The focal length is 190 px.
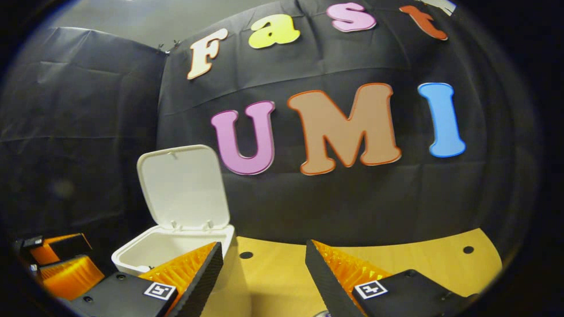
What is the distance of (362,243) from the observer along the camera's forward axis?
60.5cm

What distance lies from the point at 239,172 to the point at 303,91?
436 mm

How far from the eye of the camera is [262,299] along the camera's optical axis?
0.365 m

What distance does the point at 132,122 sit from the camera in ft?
2.682

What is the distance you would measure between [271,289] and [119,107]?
1.209m

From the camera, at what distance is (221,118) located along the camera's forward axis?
0.779m

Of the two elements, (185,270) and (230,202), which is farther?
(230,202)

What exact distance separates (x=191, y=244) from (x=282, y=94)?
0.627m

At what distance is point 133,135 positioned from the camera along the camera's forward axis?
0.826m

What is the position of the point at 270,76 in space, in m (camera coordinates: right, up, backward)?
(-0.037, 0.382, -0.706)

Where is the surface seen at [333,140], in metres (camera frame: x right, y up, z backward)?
(0.174, 0.073, -0.623)

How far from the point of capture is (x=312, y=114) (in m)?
0.644

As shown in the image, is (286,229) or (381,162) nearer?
(381,162)

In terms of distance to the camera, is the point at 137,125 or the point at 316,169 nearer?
the point at 316,169

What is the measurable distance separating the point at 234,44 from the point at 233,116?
0.474 m

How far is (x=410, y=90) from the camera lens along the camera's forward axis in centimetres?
51.7

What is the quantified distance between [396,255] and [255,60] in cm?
104.0

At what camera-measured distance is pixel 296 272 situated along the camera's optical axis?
0.495 meters

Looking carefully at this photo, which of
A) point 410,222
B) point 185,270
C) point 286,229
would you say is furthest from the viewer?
point 286,229

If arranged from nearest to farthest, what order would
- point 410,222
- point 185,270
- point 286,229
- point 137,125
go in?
point 185,270, point 410,222, point 286,229, point 137,125

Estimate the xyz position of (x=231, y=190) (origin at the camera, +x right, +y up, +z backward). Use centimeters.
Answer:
(-21.6, -15.0, -77.5)

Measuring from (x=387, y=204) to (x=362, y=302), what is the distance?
2.036 feet

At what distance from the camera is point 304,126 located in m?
0.656
